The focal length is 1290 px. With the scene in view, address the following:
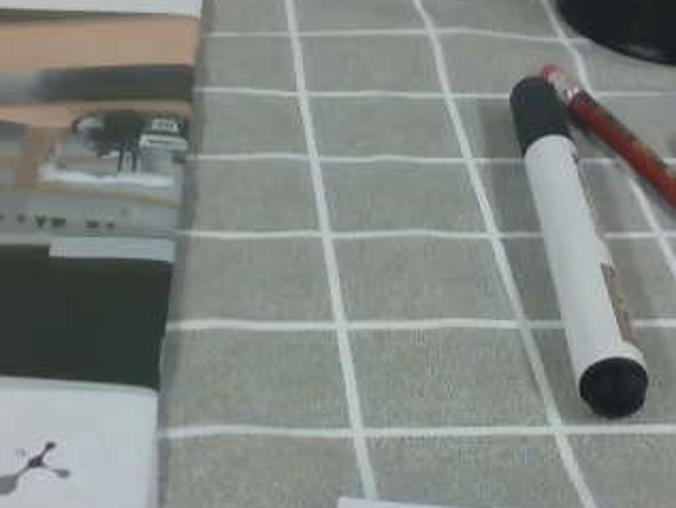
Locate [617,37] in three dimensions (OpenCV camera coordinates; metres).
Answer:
(0.096, -0.074, 0.456)

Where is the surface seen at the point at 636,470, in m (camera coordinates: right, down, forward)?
(0.069, 0.050, 0.298)

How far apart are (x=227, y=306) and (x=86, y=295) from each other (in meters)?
0.036

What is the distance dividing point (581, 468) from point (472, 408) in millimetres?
30

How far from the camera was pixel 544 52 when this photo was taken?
1.499 ft

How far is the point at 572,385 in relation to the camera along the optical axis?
1.052 feet

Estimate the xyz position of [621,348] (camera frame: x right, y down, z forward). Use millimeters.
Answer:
(67, 22, 306)

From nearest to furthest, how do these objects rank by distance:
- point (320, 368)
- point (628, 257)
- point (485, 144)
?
point (320, 368) → point (628, 257) → point (485, 144)

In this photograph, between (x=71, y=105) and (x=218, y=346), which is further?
(x=71, y=105)

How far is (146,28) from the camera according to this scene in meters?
0.441

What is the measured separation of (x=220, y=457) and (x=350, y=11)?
0.225m

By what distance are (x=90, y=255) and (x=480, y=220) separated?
112 millimetres

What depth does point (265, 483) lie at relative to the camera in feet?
0.936

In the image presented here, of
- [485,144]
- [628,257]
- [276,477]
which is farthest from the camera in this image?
[485,144]

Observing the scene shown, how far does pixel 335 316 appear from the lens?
33.4cm

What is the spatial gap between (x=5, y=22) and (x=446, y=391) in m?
0.217

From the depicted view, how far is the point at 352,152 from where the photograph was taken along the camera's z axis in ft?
1.304

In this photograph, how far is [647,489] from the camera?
11.54 inches

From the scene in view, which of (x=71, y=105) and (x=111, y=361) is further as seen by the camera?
(x=71, y=105)

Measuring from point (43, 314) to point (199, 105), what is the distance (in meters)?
0.115

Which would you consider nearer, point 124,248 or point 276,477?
point 276,477

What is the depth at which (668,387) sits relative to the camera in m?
0.323

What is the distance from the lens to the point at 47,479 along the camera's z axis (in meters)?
0.278
